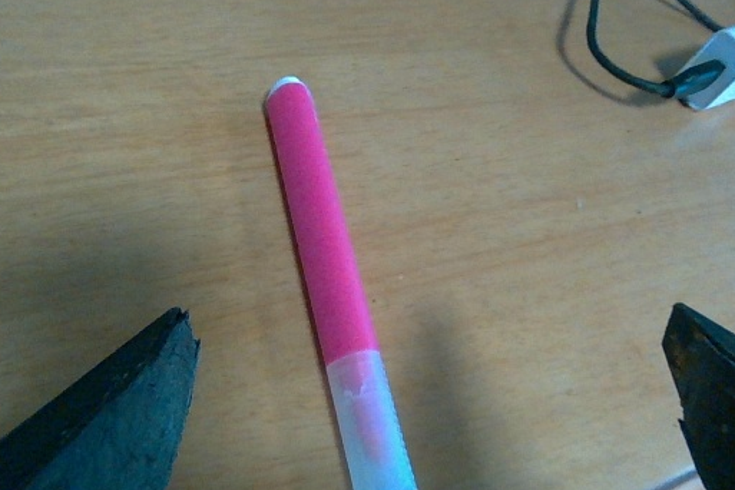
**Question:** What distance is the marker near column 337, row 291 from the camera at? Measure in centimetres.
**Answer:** around 15.4 centimetres

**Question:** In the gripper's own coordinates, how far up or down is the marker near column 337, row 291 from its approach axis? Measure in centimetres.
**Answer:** down by 2.7 centimetres

